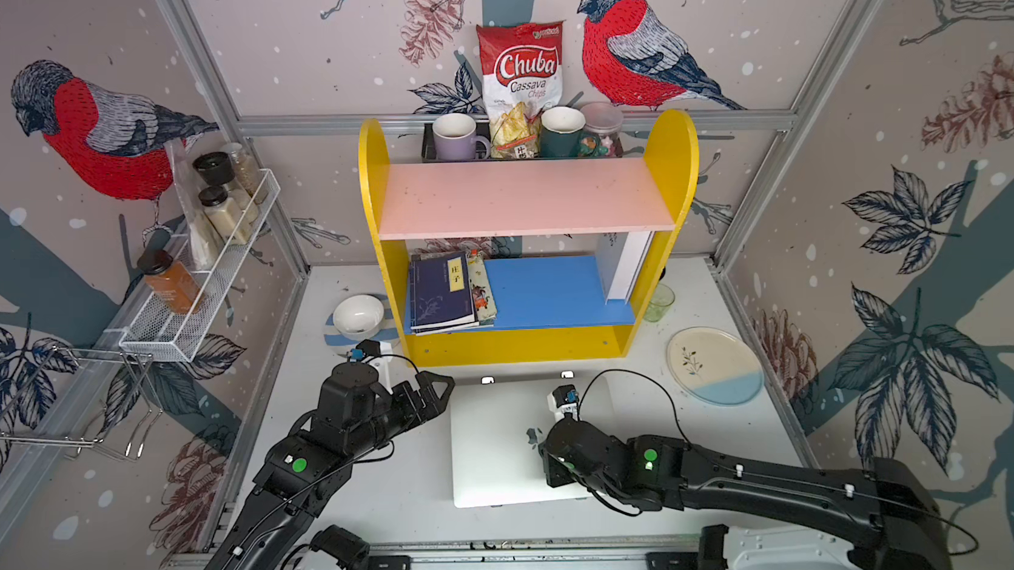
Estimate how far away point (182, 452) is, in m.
0.811
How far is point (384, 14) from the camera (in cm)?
81.8
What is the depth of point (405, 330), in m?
0.913
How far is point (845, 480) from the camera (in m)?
0.448
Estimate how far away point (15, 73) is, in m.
0.543
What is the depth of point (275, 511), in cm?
46.1
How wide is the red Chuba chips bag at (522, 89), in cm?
17.3
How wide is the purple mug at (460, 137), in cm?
10.1
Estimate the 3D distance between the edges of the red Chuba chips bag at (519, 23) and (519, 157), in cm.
23.2
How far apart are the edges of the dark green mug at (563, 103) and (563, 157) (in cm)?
10.5
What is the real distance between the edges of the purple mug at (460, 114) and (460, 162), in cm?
9.4
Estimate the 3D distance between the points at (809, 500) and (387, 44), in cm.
96.8
